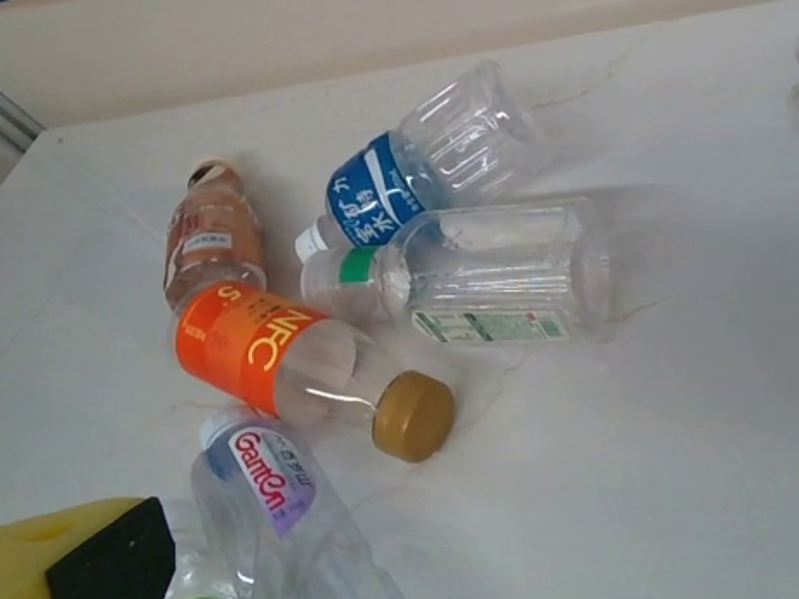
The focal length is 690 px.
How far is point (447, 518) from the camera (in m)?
0.309
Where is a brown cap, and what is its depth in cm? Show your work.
Position in the image: (414, 421)
Opposite edges: (398, 456), (430, 377)
Size in the image = √((430 - 398)² + (456 - 377)²) = 85 px
True size ≈ 3.8 cm
Distance = focal length × true size / size in the image = 690 × 3.8 / 85 = 30.8 cm
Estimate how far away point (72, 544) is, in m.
0.076
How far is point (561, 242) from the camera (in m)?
0.320
